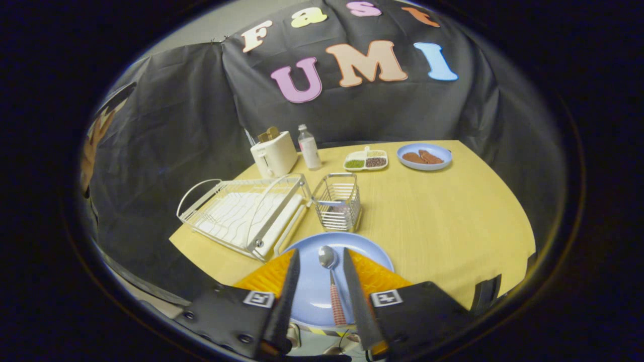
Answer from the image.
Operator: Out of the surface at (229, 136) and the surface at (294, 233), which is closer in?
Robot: The surface at (294, 233)
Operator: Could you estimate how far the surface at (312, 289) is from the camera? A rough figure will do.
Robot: 9 in
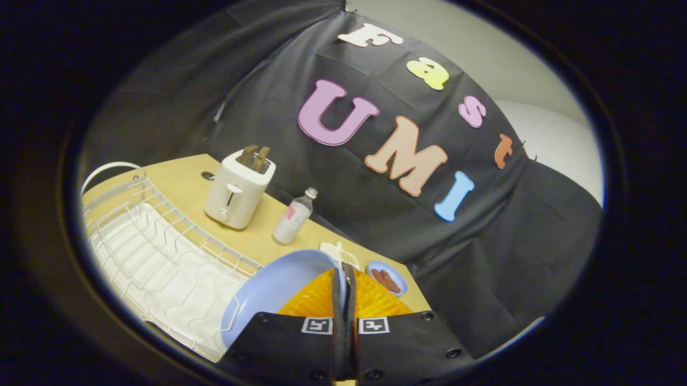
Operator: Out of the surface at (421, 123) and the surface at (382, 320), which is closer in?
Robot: The surface at (382, 320)
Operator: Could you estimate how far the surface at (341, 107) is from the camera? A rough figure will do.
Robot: 27 in
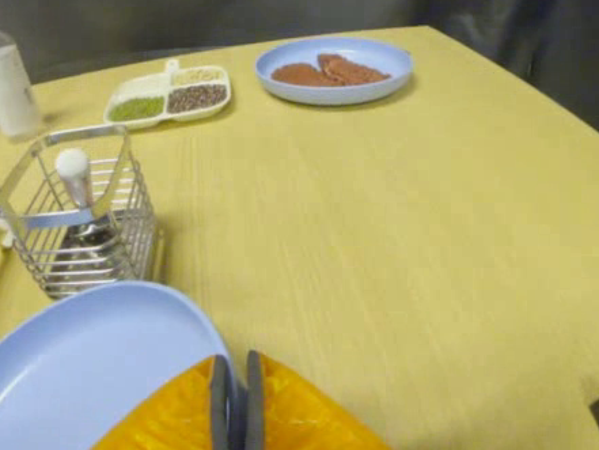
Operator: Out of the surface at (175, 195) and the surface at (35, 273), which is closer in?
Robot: The surface at (35, 273)
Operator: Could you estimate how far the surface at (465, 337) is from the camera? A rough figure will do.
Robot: 10 in
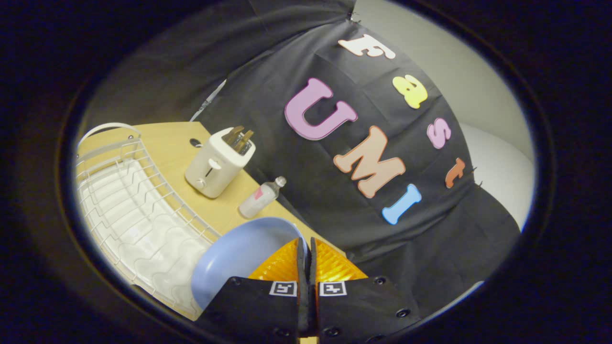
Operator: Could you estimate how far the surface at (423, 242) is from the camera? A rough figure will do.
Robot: 31 in
